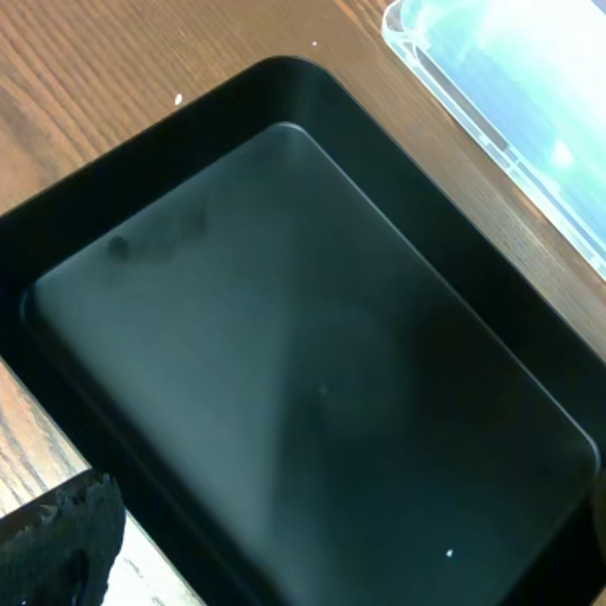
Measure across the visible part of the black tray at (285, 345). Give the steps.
Physical size ~ 19.1 cm
Edge pixels: (151, 538), (481, 234)
Size in pixels = sqrt((481 - 151)**2 + (538 - 234)**2) = 449 px
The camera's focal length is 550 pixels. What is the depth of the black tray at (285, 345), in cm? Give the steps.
Depth = focal length * physical size / size in pixels = 550 * 19.1 / 449 = 23.4 cm
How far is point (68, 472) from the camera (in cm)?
22.6
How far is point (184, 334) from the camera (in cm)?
25.1
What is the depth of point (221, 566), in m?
0.226
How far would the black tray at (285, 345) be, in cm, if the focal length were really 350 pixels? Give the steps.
Depth = focal length * physical size / size in pixels = 350 * 19.1 / 449 = 14.9 cm
